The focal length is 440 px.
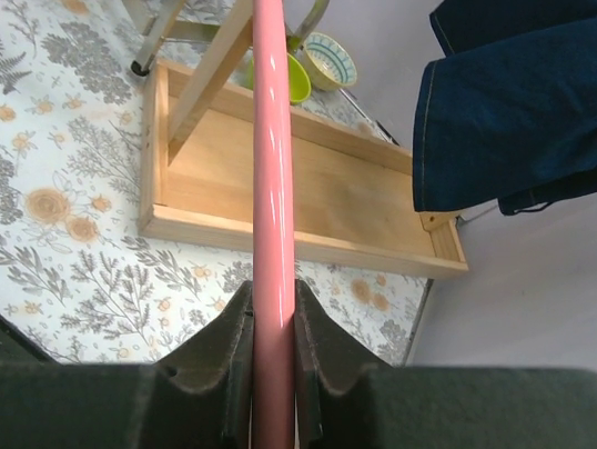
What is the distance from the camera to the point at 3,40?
0.49 metres

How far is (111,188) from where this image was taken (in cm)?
49.7

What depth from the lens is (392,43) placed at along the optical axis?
85.1 centimetres

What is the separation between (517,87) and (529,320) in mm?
313

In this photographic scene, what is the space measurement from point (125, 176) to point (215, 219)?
124 millimetres

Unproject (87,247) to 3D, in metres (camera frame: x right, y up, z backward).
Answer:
(-0.224, -0.024, -0.451)

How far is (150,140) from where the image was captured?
51.1 centimetres

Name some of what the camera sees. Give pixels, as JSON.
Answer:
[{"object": "hanger", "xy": [271, 185]}]

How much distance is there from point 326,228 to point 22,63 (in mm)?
453

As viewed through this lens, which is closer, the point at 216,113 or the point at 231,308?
the point at 231,308

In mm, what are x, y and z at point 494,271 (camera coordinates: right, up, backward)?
(334, -81, -753)

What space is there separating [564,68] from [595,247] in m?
0.28

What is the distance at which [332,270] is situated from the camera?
0.65 metres

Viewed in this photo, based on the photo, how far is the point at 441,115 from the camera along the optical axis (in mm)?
509

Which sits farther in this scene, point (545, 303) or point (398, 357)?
point (398, 357)

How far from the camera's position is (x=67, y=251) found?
17.23 inches

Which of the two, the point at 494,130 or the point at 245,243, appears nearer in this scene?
the point at 494,130

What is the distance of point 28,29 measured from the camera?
52.0cm
